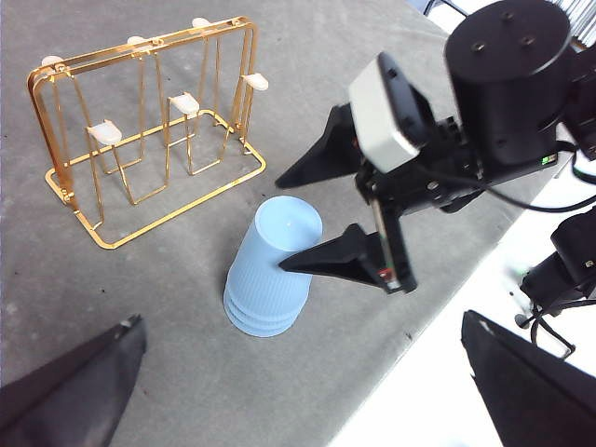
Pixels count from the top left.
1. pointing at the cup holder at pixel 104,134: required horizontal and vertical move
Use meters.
0.168 m to the left / 0.017 m up
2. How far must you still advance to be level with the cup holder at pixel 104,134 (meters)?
0.254 m
